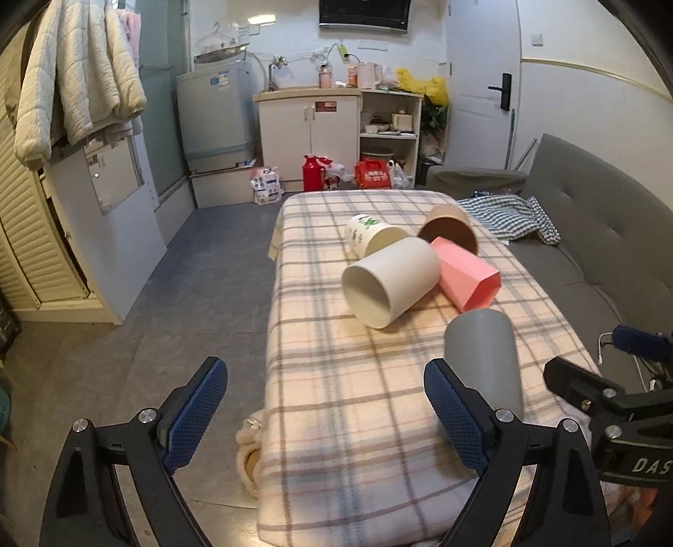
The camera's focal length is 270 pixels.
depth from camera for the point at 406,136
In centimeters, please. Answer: 185.9 centimeters
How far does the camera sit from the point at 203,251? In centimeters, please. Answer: 136.1 centimeters
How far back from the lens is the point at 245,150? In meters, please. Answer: 1.661 meters
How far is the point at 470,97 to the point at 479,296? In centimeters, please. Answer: 197.7 centimeters
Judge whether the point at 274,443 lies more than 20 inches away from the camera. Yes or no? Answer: no
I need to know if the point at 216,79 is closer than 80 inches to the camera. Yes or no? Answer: yes
